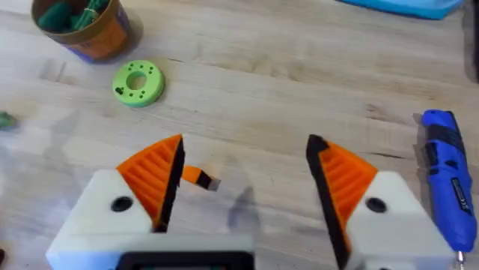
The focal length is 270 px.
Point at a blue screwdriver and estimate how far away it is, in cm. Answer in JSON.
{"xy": [443, 180], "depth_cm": 38.5}
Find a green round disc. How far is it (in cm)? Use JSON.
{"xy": [138, 82], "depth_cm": 50.3}
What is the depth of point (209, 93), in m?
0.49
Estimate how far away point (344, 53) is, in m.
0.50
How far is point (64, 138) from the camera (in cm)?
48.1
